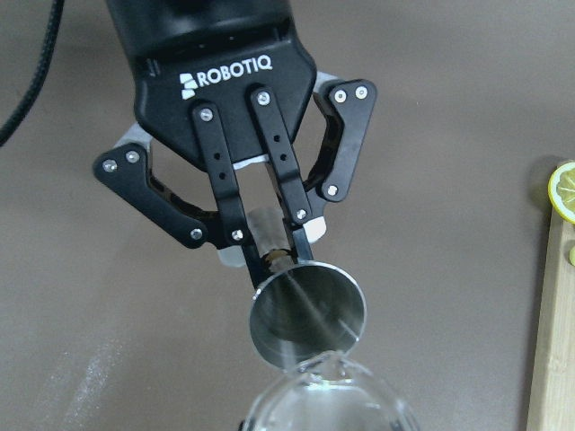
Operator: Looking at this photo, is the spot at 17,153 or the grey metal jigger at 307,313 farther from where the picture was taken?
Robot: The spot at 17,153, by depth.
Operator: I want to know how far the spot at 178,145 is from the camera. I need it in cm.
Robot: Roughly 16.9 cm from the viewpoint.
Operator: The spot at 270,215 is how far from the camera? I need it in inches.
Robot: Somewhere near 9.2 in.
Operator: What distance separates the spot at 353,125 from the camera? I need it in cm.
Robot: About 18.1 cm.
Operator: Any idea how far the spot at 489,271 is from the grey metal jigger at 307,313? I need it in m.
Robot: Around 0.273 m, point to point.
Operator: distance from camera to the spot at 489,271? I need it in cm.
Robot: I'd say 37.9 cm.
